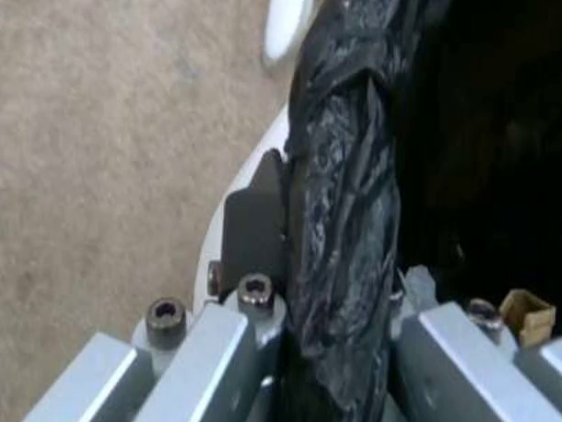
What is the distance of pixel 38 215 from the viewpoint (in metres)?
0.372

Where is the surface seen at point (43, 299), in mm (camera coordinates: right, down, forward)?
(-191, 54, 351)

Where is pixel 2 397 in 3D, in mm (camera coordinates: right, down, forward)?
(-206, 103, 320)

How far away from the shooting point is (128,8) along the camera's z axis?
477 mm

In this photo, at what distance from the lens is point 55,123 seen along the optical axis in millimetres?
406

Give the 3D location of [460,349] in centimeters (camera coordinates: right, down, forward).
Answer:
(3.2, 1.8, 8.3)

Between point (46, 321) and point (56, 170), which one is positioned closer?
point (46, 321)

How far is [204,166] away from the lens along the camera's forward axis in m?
0.435

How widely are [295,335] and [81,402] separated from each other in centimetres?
4.0

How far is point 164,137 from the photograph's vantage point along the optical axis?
434 mm

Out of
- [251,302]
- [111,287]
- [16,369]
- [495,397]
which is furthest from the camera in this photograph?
[111,287]

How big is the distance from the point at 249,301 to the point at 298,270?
0.013m

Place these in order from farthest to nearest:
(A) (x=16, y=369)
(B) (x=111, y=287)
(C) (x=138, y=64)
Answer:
(C) (x=138, y=64), (B) (x=111, y=287), (A) (x=16, y=369)

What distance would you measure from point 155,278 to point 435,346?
328 millimetres

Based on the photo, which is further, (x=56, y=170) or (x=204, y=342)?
(x=56, y=170)

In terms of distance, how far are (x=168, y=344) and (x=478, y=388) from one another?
0.059 metres

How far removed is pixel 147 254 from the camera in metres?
0.389

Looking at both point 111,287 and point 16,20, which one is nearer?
point 111,287

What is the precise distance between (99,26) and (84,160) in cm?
12.7

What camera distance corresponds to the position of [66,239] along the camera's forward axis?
37.3 centimetres

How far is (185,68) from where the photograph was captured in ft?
1.542

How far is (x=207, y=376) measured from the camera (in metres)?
0.077

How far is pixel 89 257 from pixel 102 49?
17.5cm
